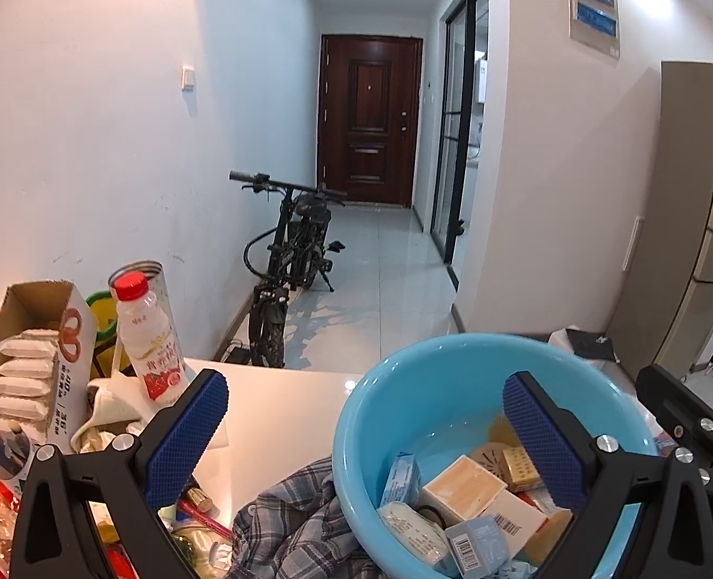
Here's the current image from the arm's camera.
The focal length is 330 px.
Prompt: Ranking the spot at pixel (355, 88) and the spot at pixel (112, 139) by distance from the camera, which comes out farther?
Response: the spot at pixel (355, 88)

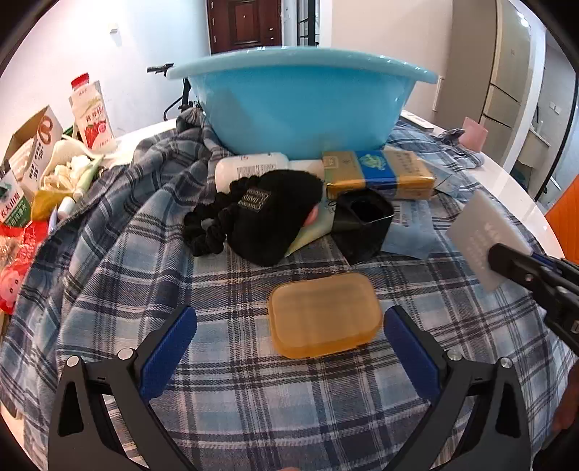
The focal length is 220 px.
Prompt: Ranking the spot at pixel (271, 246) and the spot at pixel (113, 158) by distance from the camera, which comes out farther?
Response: the spot at pixel (113, 158)

